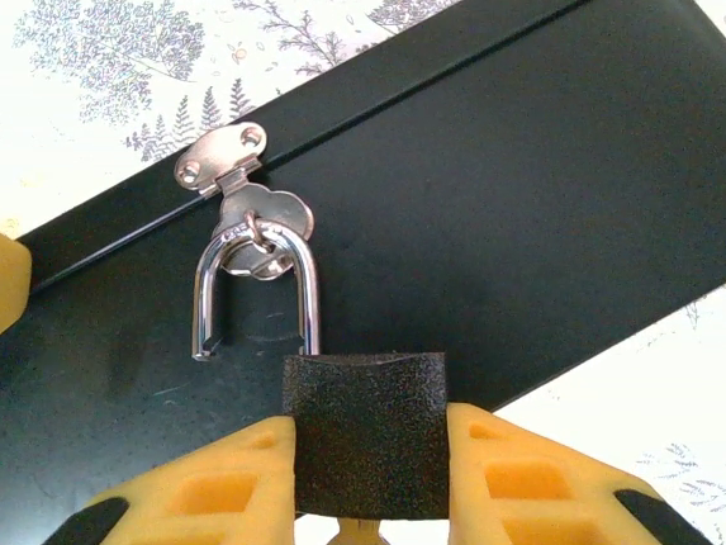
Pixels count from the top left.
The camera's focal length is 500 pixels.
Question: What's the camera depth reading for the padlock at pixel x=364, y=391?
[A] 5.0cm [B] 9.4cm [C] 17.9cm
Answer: [B] 9.4cm

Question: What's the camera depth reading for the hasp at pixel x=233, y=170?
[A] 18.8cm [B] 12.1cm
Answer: [B] 12.1cm

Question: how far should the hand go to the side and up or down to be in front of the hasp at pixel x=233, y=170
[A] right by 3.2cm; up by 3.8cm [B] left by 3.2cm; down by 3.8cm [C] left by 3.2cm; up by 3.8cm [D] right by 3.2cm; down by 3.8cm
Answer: [C] left by 3.2cm; up by 3.8cm

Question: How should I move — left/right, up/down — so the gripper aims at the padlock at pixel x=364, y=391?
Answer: Left by 0.1cm; up by 0.7cm

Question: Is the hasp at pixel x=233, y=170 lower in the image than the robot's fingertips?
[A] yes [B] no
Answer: [B] no

